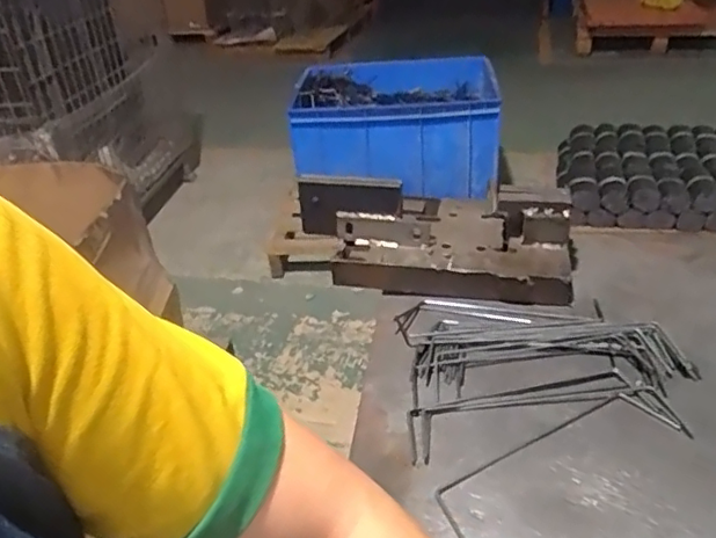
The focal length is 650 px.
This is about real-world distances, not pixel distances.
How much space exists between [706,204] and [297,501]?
201.4cm

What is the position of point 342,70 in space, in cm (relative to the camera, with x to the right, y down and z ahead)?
(-6.5, -83.2, 272.8)

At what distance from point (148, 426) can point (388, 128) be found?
2023 mm

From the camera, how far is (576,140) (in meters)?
2.450

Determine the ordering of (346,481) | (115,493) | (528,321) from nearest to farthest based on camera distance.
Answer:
(115,493) → (346,481) → (528,321)

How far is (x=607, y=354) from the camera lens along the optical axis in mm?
615

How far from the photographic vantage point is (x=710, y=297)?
693mm

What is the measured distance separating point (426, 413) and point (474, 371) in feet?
0.231

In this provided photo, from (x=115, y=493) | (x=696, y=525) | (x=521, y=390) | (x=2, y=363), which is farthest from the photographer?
(x=521, y=390)

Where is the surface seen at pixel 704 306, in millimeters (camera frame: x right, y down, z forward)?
(360, 39, 676)

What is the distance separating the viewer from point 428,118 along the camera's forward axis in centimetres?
216.1

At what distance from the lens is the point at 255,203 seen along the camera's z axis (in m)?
2.676

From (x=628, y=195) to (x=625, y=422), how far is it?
1.553 m

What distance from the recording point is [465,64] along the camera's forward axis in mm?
2591

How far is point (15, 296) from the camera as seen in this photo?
0.222 m

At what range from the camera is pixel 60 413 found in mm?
227

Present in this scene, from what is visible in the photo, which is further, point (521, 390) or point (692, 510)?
point (521, 390)

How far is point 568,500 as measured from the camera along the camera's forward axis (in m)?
0.484

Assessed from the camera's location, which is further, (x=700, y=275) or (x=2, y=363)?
(x=700, y=275)

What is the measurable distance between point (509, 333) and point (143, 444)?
1.564 feet

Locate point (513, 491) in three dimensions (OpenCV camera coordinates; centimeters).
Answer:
(11.9, 16.9, 49.7)

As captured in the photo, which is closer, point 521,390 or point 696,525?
point 696,525

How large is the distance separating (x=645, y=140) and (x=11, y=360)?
101.18 inches
